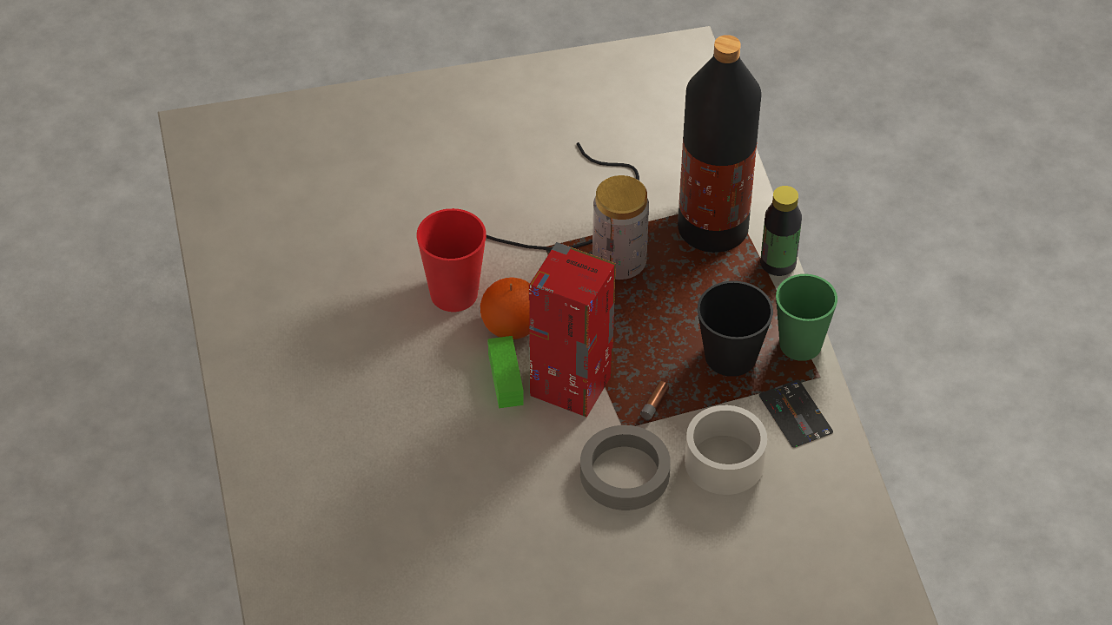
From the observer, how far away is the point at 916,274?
3908 mm

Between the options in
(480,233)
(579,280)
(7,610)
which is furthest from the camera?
(7,610)

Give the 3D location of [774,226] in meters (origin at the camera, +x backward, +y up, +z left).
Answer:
(-2.900, 0.102, -0.260)

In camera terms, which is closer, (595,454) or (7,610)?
(595,454)

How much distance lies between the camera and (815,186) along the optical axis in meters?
4.030

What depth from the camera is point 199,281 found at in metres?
2.956

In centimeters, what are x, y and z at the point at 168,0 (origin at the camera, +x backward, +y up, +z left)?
(-431.2, 55.3, 68.7)

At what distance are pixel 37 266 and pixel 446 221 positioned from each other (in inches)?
48.69

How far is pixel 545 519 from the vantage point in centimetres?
273.3

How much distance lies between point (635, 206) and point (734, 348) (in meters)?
0.210

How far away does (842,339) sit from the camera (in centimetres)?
382.1

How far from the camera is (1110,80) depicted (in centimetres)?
419.0

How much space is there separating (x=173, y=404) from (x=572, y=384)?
3.696 feet

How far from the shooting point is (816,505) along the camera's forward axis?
2.746 meters

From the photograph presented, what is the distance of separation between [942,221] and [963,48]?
0.413m

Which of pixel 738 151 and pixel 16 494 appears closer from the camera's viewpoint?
pixel 738 151

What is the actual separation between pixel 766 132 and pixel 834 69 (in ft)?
0.646

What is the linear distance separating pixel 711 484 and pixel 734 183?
0.380 meters

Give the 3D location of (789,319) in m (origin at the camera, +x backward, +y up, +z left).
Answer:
(-2.815, -0.008, -0.270)

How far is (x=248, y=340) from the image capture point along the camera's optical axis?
9.504 ft

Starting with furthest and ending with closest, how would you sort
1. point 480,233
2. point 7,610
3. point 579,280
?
point 7,610
point 480,233
point 579,280

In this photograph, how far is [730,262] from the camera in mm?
2976
